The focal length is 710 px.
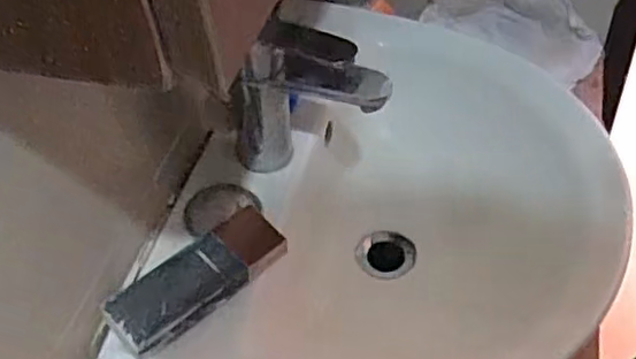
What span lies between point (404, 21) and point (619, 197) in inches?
12.39

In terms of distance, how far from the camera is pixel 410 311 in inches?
26.79

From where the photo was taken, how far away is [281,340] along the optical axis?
0.590 meters

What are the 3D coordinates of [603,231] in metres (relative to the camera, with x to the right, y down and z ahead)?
(0.258, 0.047, 0.648)

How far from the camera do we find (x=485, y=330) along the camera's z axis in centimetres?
64.1

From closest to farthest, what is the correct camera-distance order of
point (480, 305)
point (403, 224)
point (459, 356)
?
point (459, 356) < point (480, 305) < point (403, 224)

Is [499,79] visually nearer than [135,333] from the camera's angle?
No

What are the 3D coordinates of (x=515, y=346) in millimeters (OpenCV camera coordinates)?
(160, 135, 581)

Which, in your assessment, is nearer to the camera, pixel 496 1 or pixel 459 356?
pixel 459 356

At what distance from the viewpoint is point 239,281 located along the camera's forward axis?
577 mm

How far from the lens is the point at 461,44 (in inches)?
31.34

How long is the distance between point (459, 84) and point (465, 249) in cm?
19.4

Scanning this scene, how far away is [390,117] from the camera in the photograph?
85.8 centimetres

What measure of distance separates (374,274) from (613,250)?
0.236 metres

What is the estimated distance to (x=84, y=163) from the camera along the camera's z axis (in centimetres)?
61.6

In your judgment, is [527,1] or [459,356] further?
[527,1]

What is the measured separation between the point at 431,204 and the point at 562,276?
20.3cm

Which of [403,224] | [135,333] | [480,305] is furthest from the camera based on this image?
[403,224]

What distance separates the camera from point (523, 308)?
2.112 ft

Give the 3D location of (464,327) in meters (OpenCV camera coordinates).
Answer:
(0.132, 0.133, 0.650)

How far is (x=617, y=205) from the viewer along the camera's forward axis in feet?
2.104

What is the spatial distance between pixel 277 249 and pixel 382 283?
0.177 m

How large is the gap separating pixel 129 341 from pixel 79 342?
3.44 inches
